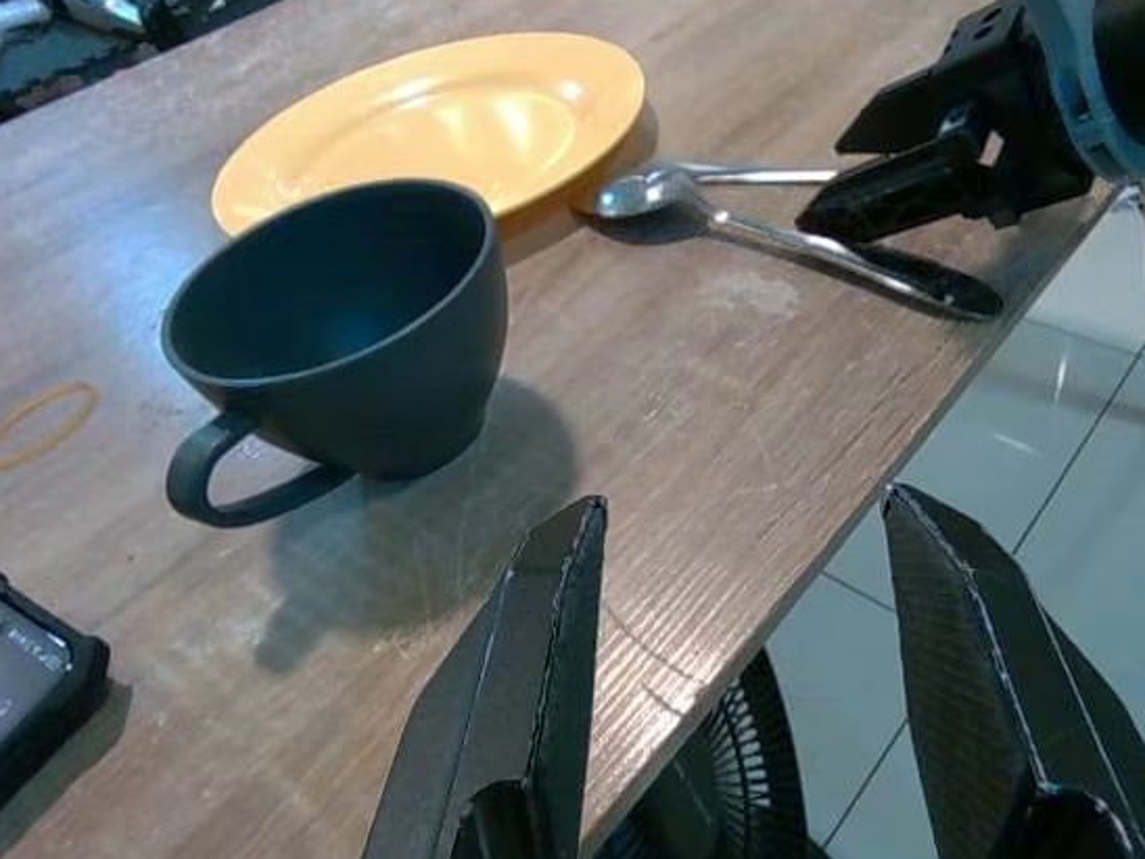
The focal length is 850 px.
* **the dark cup @ (337, 337) physical width:** 0.083 m
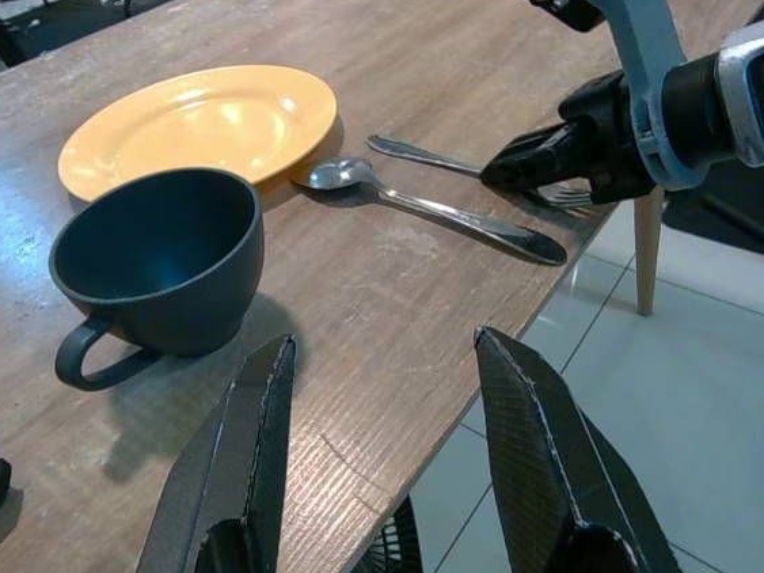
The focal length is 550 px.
* **the cup @ (160, 258) physical width:** 0.082 m
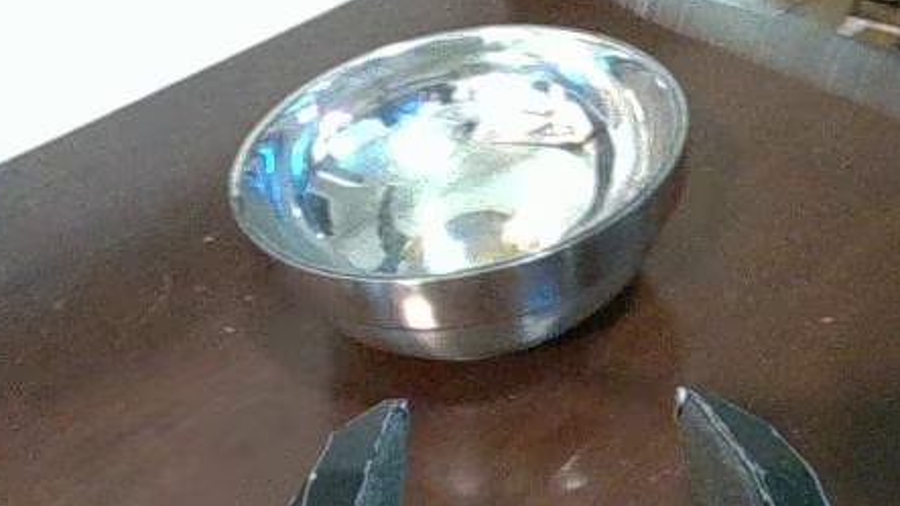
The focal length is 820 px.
* **the bowl @ (464, 175) physical width:** 0.147 m
